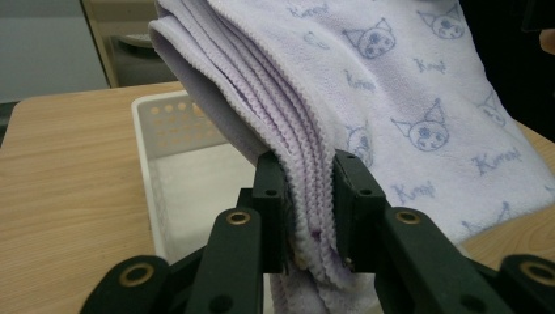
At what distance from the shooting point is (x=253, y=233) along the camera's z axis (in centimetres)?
6.4

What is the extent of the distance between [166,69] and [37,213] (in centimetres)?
154.9

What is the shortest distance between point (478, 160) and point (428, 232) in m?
0.100

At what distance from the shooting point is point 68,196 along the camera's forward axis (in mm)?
306

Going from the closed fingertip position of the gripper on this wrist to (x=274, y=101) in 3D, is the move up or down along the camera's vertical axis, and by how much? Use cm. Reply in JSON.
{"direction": "up", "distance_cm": 2.6}

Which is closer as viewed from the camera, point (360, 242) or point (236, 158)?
point (360, 242)

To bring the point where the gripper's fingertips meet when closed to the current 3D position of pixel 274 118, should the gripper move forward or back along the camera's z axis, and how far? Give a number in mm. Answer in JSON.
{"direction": "back", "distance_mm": 20}

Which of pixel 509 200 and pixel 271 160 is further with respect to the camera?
pixel 509 200

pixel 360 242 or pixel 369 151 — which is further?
pixel 369 151

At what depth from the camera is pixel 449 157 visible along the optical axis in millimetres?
138

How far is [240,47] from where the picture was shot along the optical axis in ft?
0.322

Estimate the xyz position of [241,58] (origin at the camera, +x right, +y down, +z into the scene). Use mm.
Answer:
(-13, -34, 98)

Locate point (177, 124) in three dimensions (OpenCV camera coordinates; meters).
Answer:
(-0.122, -0.039, 0.344)

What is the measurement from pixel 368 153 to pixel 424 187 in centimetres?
3.3

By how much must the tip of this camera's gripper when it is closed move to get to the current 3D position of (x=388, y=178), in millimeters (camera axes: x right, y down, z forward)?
(39, 2, 11)

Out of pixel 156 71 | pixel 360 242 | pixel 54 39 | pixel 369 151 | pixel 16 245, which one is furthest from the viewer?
pixel 156 71

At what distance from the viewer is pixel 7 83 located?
111.5cm

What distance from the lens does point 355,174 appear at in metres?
0.084

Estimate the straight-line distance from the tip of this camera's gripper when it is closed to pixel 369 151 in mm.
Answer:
32

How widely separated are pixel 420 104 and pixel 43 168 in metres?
0.396

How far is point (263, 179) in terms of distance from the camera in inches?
3.28

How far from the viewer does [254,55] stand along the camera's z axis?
9.7 cm

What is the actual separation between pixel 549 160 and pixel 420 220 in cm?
55.9

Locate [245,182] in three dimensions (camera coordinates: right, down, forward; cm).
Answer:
(-3.9, 3.1, 34.7)

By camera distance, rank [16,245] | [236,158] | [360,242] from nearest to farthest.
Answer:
[360,242] → [16,245] → [236,158]

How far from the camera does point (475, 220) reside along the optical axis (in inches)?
4.76

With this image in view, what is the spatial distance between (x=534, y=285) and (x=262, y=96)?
0.080m
